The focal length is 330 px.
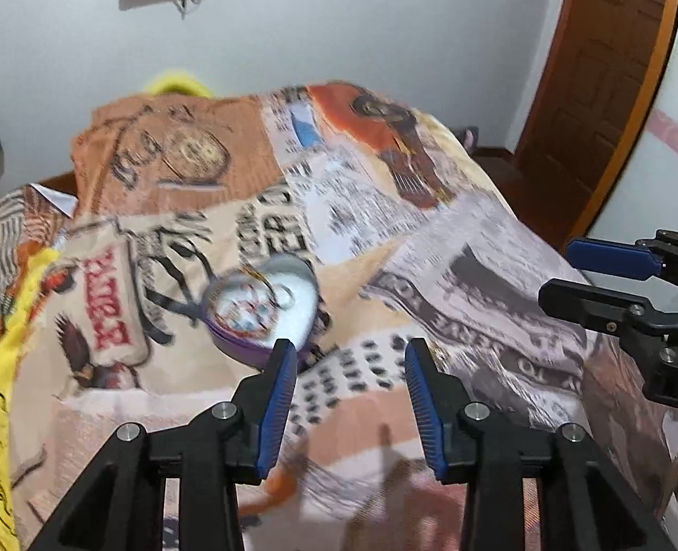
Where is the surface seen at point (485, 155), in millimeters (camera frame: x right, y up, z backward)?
(1010, 828, -2022)

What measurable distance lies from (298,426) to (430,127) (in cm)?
68.8

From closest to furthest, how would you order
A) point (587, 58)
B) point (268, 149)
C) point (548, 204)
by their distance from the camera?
1. point (268, 149)
2. point (587, 58)
3. point (548, 204)

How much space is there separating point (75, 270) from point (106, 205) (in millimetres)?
192

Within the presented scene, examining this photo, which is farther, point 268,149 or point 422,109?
point 422,109

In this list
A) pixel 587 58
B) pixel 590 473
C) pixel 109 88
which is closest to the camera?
pixel 590 473

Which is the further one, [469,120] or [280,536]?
[469,120]

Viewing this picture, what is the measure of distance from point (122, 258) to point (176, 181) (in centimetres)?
23.1

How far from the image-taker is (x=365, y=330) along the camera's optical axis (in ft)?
0.808

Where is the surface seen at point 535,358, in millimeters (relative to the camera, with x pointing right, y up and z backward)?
(159, -69, -231)

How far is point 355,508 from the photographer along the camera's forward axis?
14.9cm

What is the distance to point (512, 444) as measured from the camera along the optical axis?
6.3cm

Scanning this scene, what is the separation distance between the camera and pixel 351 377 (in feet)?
0.713

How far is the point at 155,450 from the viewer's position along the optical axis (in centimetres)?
6.6

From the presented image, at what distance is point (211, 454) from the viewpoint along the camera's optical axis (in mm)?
64

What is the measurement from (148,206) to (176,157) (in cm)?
10.5

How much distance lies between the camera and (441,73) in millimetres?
1468

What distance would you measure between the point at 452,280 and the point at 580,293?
195mm

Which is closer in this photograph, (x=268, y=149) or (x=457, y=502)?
(x=457, y=502)

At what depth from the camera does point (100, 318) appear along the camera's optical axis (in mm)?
239

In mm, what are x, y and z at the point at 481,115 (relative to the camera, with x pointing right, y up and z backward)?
(890, 1001, -1772)

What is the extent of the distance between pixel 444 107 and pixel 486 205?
152.7cm

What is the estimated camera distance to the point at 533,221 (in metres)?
1.601
